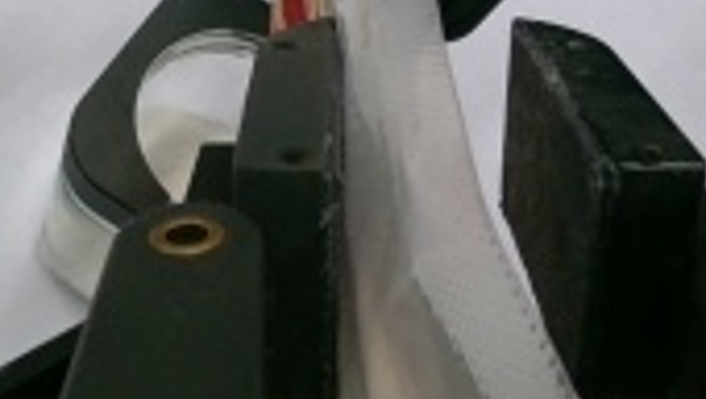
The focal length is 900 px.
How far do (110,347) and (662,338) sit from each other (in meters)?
0.05

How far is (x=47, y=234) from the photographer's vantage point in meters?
0.27

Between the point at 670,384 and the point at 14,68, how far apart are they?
0.26m

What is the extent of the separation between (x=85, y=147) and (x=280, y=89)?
0.13 meters

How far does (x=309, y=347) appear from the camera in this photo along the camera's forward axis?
8.3 centimetres

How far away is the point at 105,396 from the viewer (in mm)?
59

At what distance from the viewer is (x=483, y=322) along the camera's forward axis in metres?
0.08

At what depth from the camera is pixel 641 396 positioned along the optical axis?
0.09 m

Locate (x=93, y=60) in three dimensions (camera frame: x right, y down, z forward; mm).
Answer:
(-91, -49, 310)

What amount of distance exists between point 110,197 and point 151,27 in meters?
0.05

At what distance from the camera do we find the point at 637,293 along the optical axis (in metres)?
0.08

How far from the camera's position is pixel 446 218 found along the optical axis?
8.3cm

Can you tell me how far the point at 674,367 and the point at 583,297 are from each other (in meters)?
0.01

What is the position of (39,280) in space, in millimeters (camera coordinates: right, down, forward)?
(-96, 24, 278)

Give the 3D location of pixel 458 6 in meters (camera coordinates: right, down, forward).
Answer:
(0.027, -0.049, 0.226)

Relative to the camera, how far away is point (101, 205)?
21.6 cm

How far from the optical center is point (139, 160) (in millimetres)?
216
